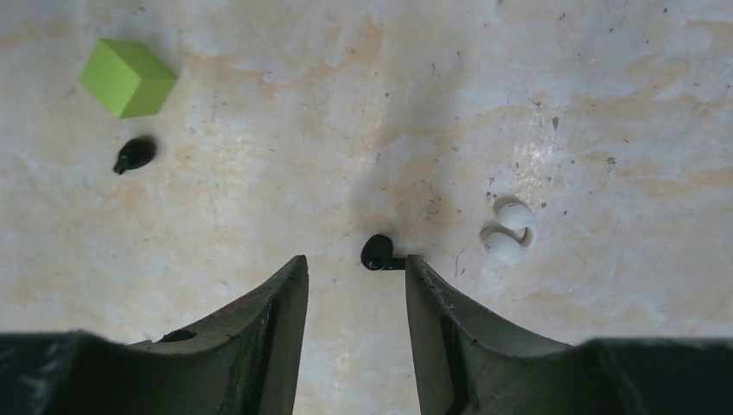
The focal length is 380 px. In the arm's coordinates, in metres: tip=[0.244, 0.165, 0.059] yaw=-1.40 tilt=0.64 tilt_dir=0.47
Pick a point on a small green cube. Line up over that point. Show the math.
Small green cube: at (125, 77)
Where the gripper would land: (376, 228)
Offset right in the image: about -0.109 m
Offset up in the image: about 0.072 m
Image right, in the arm's axes = (cos(yaw), sin(yaw)) = (cos(-1.40), sin(-1.40)) = (0.170, -0.985)
Image up, in the arm's axes = (-sin(yaw), cos(yaw)) = (0.985, 0.170)
Move = offset right * image right + offset up * image up = -0.109 * (0.170, -0.985) + 0.072 * (0.985, 0.170) = (0.052, 0.120) m
Target = tip + move = (0.244, 0.165) + (0.052, 0.120) = (0.296, 0.285) m
Length of the move = sqrt(0.052^2 + 0.120^2) = 0.131 m
Lined up already (within 0.02 m)? 0.131 >= 0.02, so no
